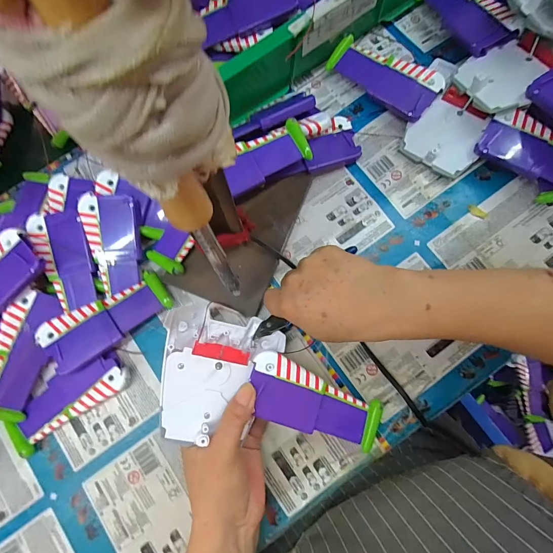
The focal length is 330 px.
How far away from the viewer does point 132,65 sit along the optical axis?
85 millimetres

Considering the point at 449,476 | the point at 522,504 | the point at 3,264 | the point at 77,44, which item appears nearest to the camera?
the point at 77,44

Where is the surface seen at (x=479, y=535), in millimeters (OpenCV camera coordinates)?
(121, 154, 199)

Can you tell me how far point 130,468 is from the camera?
316mm

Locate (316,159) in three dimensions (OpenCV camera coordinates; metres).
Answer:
(0.042, -0.122, 0.348)

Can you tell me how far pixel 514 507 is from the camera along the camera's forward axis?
204 mm

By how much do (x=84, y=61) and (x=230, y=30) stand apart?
0.31 meters

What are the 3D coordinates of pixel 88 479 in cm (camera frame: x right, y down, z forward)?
(-17.6, 19.1, 31.4)

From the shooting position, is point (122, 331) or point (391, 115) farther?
point (391, 115)

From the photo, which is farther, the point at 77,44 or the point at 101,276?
the point at 101,276

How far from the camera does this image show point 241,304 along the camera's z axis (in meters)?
0.33

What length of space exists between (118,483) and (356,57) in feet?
1.62

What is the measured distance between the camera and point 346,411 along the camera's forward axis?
293 mm

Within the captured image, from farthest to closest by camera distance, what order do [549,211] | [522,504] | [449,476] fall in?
1. [549,211]
2. [449,476]
3. [522,504]

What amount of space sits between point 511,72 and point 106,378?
48.5 cm

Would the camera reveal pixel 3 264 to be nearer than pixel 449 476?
No

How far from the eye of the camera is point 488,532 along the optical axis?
0.20m

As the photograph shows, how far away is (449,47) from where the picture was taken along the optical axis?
0.38 meters

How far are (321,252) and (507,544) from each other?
0.21 meters

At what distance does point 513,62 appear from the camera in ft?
1.07

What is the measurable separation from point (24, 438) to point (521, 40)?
61.0 cm

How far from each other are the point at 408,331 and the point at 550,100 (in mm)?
249

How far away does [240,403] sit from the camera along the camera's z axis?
266mm
